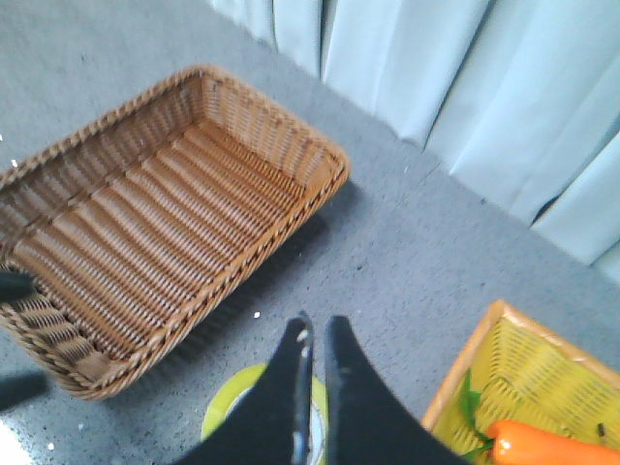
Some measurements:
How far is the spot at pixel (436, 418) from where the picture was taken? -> 36.3cm
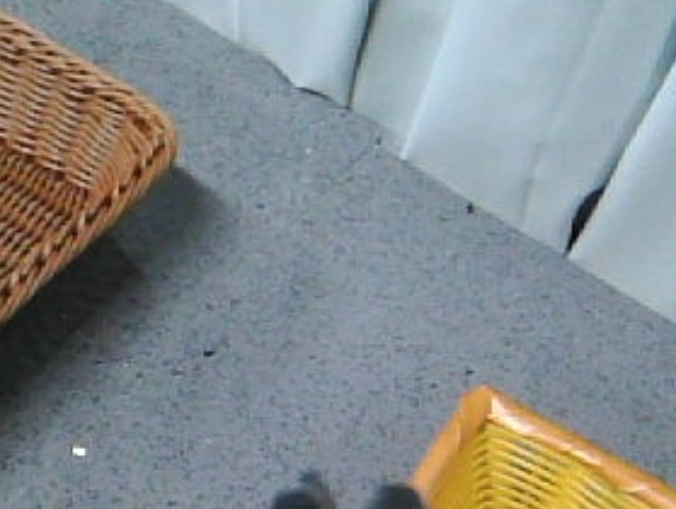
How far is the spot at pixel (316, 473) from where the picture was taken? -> 56.3cm
